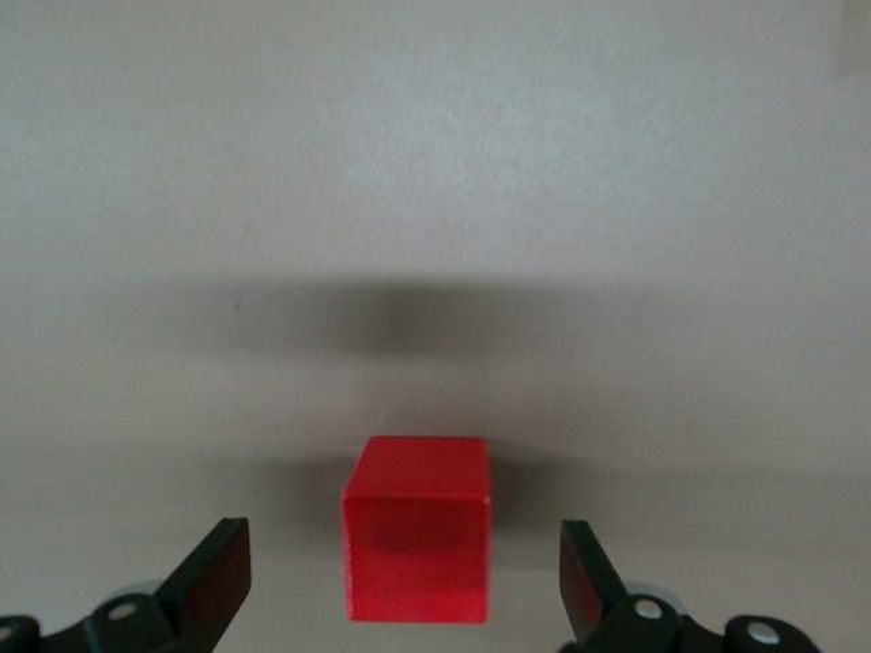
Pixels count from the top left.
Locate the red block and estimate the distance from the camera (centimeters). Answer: (415,528), 17cm
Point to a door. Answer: No door in view, so I can't say.
